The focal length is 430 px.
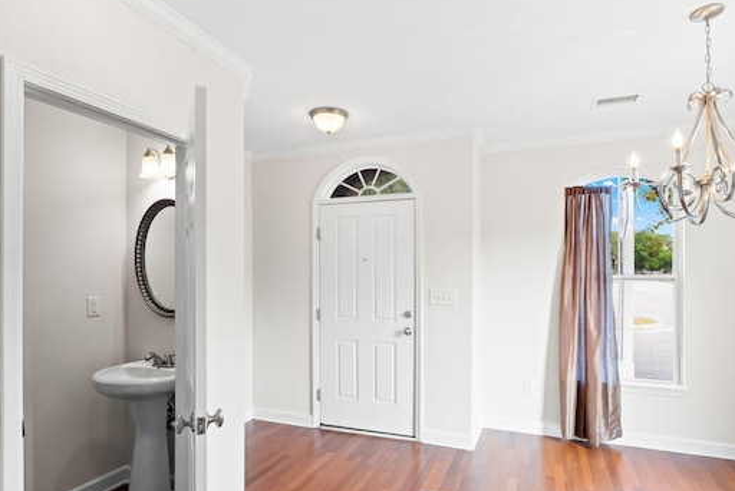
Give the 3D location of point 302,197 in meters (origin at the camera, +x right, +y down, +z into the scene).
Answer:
(-0.60, -0.44, 4.08)

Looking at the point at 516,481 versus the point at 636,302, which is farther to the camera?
the point at 636,302

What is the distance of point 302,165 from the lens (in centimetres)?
409

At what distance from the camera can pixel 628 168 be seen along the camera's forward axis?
11.4ft

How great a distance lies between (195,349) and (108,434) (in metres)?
1.95

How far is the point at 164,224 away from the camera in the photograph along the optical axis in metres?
2.92

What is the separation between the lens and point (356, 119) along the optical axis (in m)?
3.29

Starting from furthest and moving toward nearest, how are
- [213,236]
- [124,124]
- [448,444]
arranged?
[448,444]
[213,236]
[124,124]

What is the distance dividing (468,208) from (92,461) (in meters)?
3.08

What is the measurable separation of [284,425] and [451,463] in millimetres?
1628

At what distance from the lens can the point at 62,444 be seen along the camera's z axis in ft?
8.30

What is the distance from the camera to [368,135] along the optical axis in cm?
369

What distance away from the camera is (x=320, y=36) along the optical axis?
214 cm

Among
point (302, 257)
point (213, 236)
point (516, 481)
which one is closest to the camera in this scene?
point (213, 236)

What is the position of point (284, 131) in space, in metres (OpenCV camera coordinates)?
(-0.66, -0.92, 3.57)

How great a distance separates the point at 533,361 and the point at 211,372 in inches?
107

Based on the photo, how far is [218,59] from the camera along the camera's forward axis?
2259 millimetres

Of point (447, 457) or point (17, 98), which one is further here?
point (447, 457)

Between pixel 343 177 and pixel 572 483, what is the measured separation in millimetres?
2954

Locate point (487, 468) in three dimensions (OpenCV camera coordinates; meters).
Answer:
(0.86, 1.60, 3.01)

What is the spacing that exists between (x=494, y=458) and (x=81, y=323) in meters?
2.97

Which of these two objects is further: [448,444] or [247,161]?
[247,161]

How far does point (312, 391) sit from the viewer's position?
3935mm
